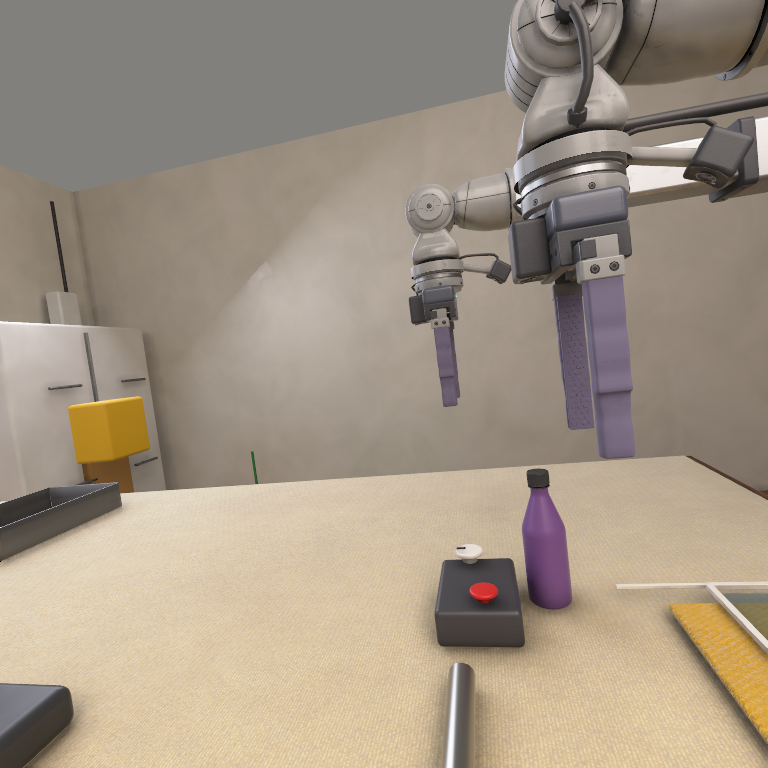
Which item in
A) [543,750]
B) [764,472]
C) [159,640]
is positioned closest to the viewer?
[543,750]

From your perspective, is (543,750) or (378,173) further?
(378,173)

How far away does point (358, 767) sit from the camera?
1.404 feet

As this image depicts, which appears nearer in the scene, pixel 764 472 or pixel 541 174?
pixel 541 174

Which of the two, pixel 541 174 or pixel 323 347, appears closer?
pixel 541 174

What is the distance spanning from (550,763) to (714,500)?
764 millimetres

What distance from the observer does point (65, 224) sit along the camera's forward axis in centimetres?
351.9

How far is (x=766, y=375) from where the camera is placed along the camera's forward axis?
276.7 cm

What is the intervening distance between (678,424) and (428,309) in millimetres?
2956

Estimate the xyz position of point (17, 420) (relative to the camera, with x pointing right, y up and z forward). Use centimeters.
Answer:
(-200.1, -19.9, 249.4)

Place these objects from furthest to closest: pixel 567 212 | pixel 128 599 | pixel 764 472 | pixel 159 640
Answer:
pixel 764 472
pixel 128 599
pixel 159 640
pixel 567 212

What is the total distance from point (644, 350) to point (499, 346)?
2.925 ft

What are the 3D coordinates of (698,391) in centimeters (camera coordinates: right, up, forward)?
(196.1, -4.7, 284.8)

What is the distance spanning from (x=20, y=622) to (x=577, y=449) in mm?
2936

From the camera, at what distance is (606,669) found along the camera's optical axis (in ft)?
1.682

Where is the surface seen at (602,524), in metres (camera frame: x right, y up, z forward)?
(0.428, -0.275, 0.895)

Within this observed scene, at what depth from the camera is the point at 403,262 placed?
314.7cm

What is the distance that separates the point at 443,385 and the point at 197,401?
11.020ft

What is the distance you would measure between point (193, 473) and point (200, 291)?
1423mm

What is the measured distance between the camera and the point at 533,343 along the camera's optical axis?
9.910 feet

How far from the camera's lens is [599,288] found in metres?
0.243

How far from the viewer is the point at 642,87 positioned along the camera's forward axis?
2.771 meters

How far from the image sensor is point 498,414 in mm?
3104
